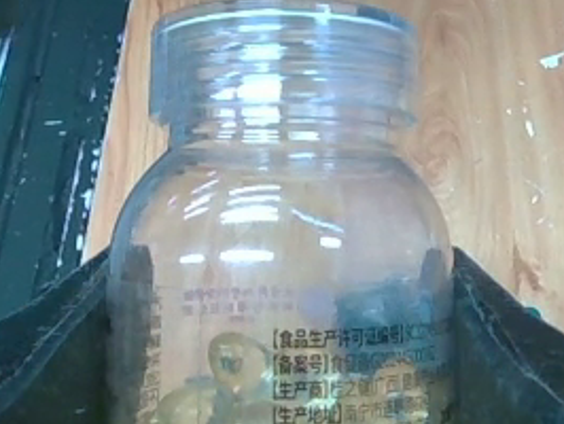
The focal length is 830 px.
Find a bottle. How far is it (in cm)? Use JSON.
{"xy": [283, 386], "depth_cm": 9.8}
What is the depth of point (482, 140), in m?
0.396
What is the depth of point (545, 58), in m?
0.416
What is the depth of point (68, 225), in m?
0.394
